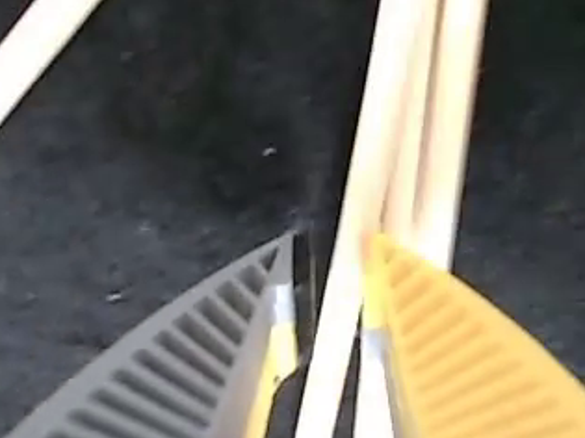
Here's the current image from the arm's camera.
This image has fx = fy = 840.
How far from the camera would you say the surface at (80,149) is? 124 mm
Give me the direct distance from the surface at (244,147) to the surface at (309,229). 17 mm
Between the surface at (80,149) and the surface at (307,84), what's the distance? 35 mm
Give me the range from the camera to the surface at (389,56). 111 mm
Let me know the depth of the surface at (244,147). 121 mm
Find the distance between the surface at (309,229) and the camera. 129 mm
